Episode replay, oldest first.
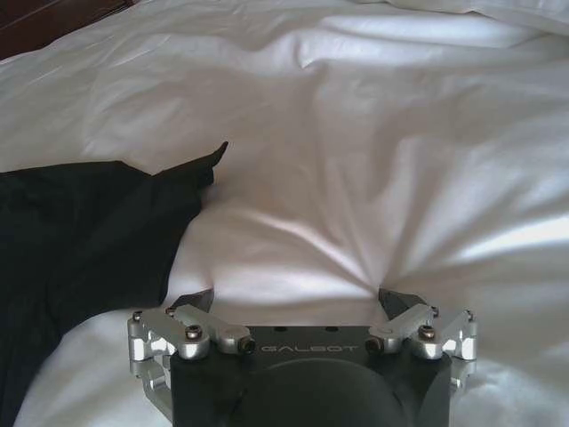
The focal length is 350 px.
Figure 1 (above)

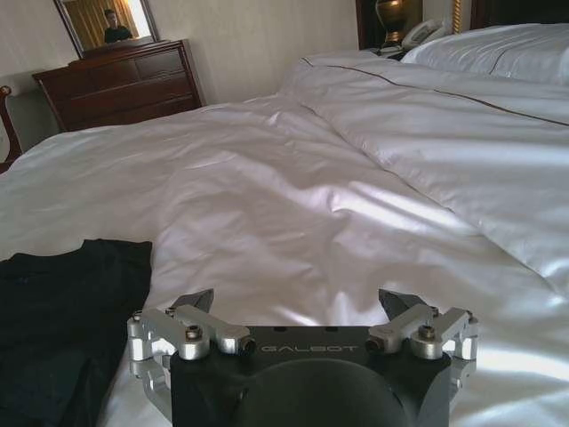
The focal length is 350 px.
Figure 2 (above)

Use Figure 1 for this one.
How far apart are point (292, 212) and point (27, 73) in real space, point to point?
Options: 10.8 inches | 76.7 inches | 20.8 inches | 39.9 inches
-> 39.9 inches
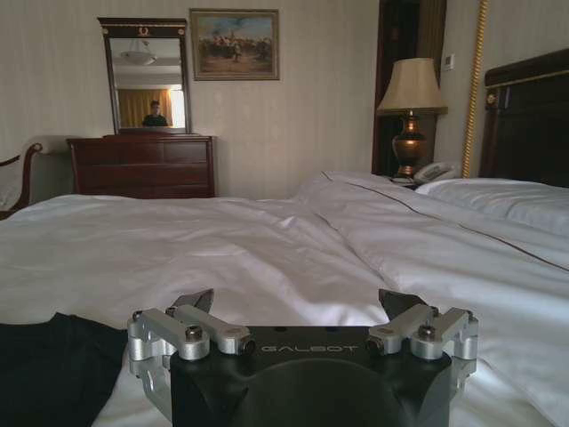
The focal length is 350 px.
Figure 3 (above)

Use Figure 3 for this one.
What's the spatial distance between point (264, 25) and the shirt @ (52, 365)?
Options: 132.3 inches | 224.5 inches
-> 132.3 inches
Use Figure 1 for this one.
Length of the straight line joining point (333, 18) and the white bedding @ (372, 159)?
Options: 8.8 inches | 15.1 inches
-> 8.8 inches
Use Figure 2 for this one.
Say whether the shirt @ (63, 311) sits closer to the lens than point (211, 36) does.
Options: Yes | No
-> Yes
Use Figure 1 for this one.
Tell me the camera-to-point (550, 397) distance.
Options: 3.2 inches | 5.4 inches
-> 5.4 inches
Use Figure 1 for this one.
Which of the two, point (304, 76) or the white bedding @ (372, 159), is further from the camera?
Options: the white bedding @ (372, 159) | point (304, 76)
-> point (304, 76)
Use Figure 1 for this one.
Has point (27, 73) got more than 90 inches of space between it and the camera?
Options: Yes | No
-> No
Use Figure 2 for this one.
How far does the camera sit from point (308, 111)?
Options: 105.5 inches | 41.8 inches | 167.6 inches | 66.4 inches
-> 41.8 inches
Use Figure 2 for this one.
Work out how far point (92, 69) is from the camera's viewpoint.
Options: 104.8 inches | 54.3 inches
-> 104.8 inches
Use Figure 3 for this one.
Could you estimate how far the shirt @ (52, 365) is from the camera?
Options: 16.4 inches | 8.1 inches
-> 16.4 inches
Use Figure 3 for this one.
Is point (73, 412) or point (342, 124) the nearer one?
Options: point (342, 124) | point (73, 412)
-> point (73, 412)
